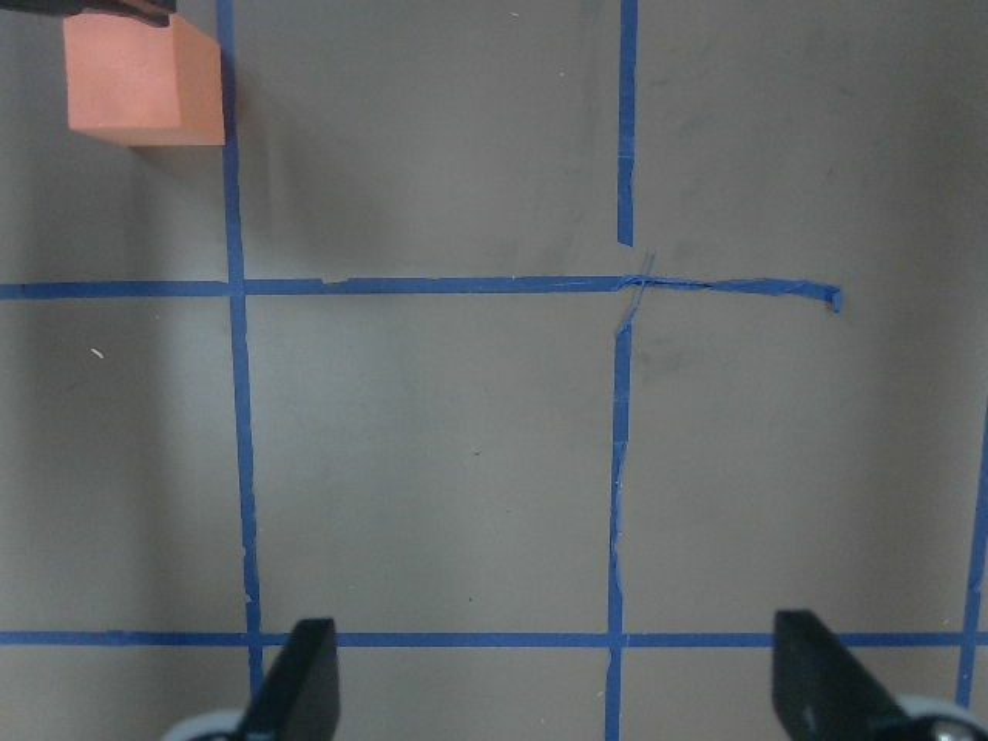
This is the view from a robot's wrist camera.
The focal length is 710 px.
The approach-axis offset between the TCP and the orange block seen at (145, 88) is 24.3 centimeters.
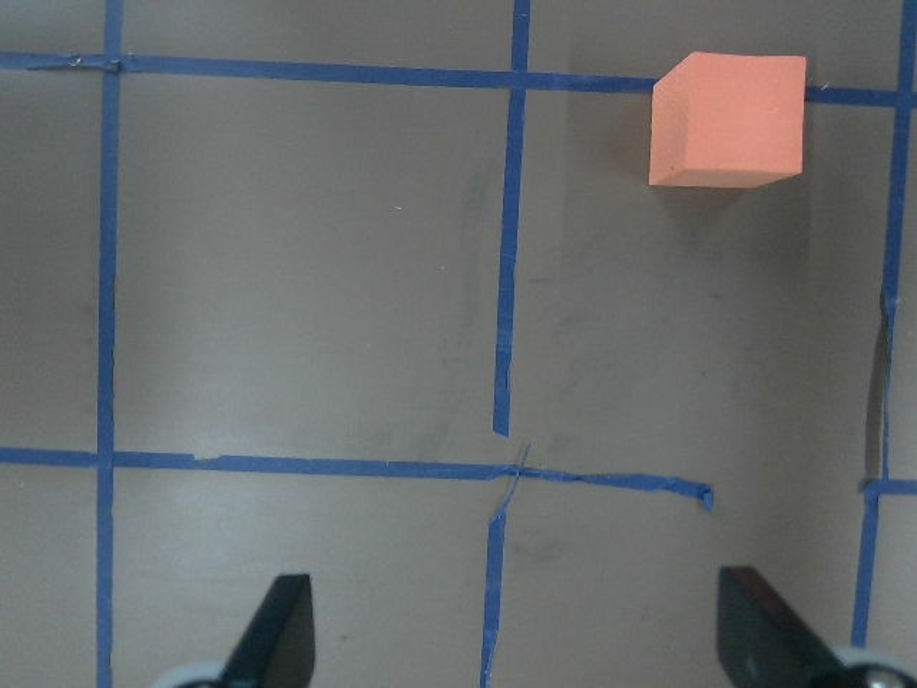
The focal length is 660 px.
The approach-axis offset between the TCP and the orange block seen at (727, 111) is 19.6 centimeters.
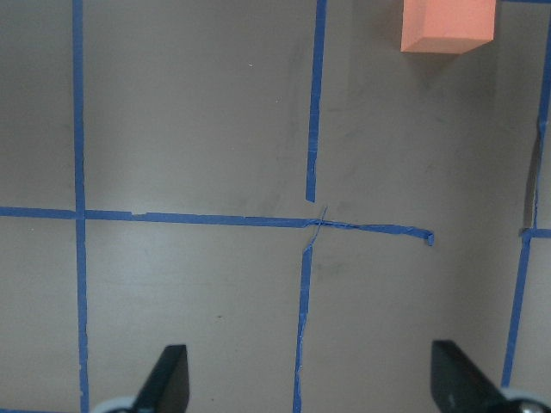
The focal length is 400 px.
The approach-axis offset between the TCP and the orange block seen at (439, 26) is 20.2 centimeters.
